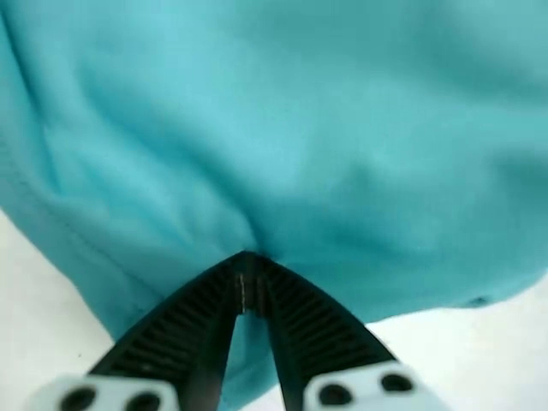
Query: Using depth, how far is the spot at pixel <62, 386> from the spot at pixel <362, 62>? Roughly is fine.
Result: About 11 centimetres apart.
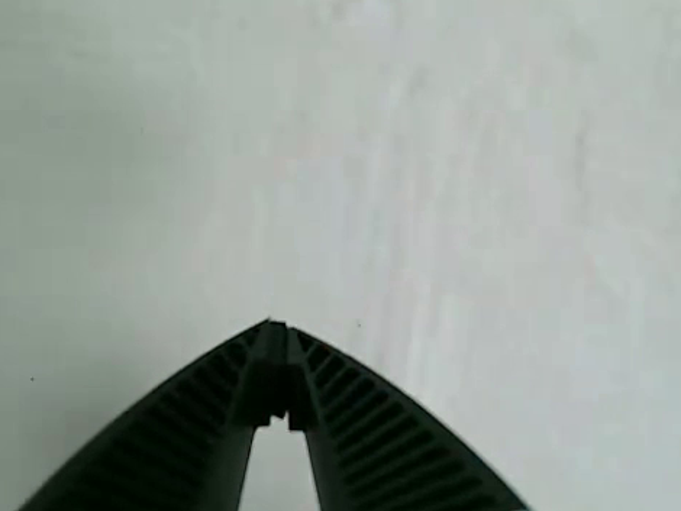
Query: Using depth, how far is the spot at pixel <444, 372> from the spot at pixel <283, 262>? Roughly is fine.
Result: About 6 centimetres apart.
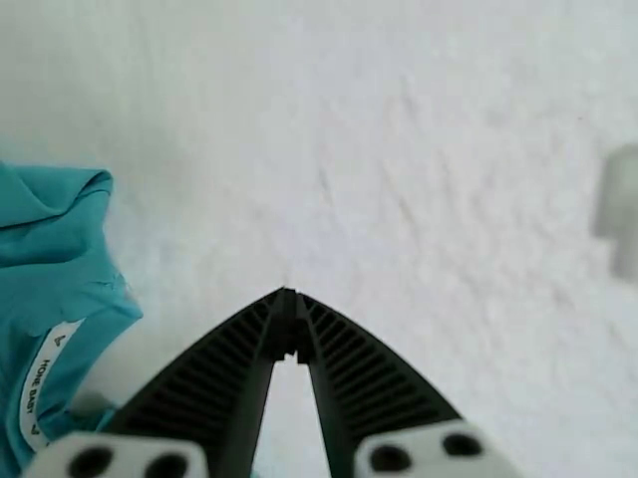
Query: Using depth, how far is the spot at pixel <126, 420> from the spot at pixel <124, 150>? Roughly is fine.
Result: About 13 centimetres apart.
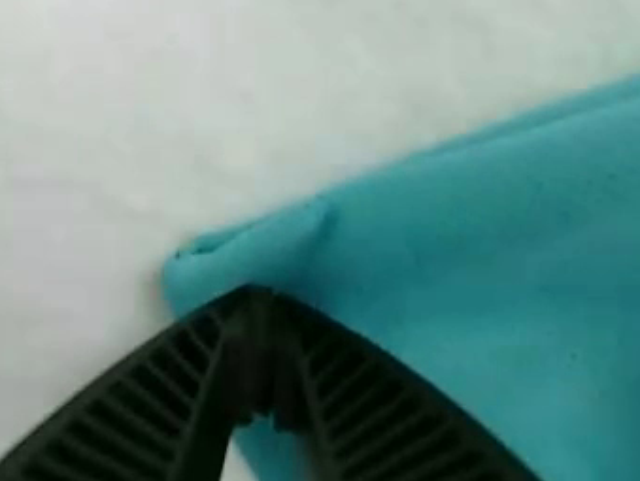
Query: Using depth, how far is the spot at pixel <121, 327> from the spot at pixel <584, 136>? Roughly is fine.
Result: About 7 centimetres apart.
